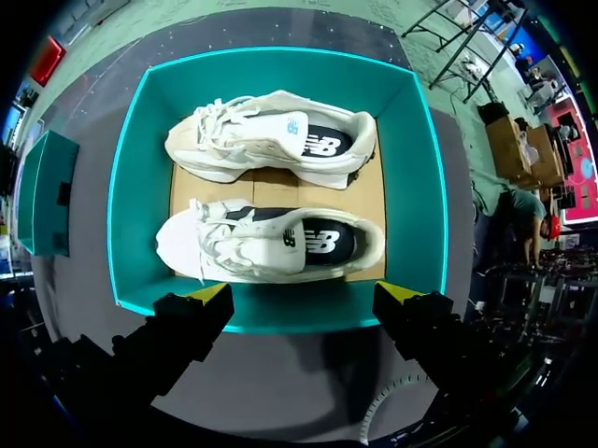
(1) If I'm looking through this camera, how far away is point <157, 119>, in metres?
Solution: Its depth is about 0.203 m.
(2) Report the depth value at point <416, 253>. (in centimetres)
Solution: About 22.4 cm.
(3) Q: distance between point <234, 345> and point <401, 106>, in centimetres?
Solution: About 46.4 cm, straight-line.
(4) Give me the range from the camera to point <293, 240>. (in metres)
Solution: 0.202 m or so.
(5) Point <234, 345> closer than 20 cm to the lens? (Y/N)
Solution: N.
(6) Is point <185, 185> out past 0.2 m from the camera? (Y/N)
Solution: Y.
